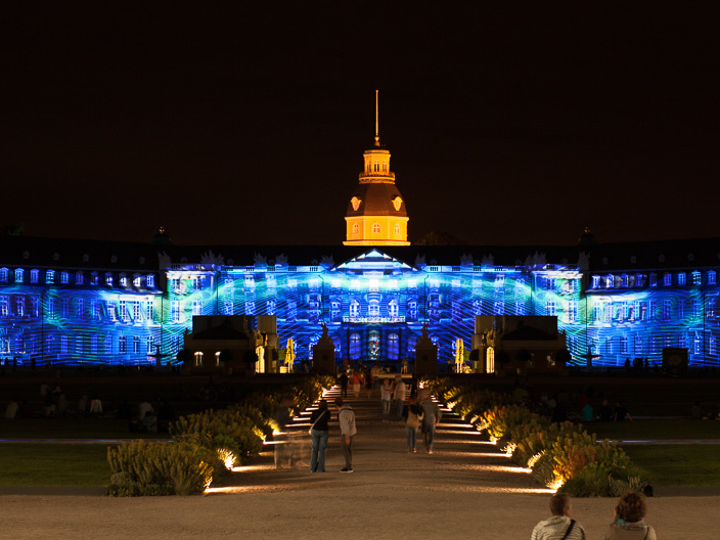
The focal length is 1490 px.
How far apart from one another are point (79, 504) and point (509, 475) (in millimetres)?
9833

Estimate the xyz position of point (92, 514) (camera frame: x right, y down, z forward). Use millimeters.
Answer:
(-4177, 3828, 23291)

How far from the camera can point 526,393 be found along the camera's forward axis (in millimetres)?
55526

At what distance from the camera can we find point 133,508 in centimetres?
2421

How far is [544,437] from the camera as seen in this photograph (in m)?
32.7

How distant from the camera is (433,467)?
32025mm

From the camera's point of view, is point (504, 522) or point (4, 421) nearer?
point (504, 522)

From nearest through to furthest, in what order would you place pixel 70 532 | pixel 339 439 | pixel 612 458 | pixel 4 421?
pixel 70 532 → pixel 612 458 → pixel 339 439 → pixel 4 421

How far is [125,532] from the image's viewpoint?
21218 mm

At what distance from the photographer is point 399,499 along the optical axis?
25.6 metres

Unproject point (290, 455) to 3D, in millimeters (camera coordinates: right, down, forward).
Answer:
(-1534, 4129, 33099)

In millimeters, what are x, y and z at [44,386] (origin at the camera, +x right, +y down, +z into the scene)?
(-12935, 4763, 61189)

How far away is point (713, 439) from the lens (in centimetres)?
4101

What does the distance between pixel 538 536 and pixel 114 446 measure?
24802mm

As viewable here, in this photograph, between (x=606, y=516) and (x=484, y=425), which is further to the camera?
(x=484, y=425)

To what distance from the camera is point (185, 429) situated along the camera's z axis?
3626 cm

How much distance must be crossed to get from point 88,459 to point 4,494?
7.59 m

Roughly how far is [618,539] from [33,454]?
23.7 m

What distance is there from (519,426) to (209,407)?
76.8 feet

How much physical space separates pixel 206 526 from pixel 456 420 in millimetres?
30657

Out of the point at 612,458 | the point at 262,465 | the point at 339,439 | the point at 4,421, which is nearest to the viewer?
the point at 612,458

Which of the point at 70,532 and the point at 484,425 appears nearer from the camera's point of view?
the point at 70,532

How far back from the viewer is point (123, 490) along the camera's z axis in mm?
25947
